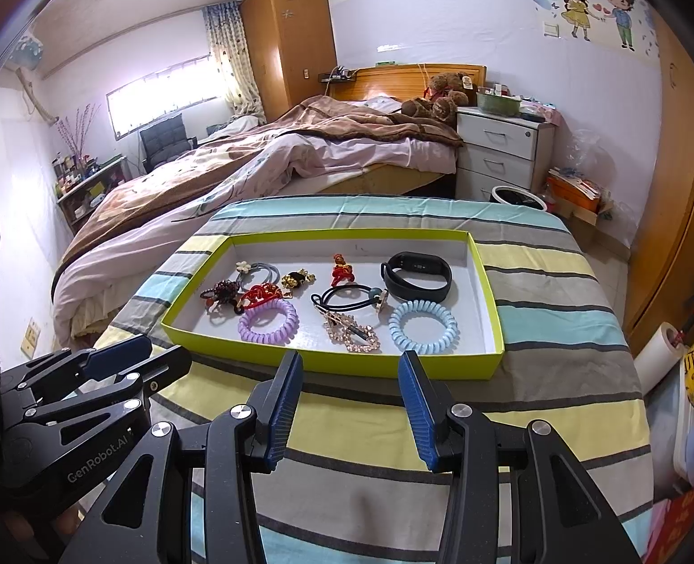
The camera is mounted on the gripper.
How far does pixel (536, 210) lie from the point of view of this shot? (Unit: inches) Roughly 13 inches from the viewpoint.
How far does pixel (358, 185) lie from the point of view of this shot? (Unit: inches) Roughly 37 inches from the viewpoint.
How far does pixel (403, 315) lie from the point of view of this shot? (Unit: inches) Roughly 9 inches from the viewpoint.
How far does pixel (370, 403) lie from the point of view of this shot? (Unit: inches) Roughly 7 inches from the viewpoint.
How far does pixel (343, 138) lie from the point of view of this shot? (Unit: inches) Roughly 38 inches from the viewpoint.
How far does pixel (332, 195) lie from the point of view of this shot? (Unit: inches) Roughly 17 inches from the viewpoint.
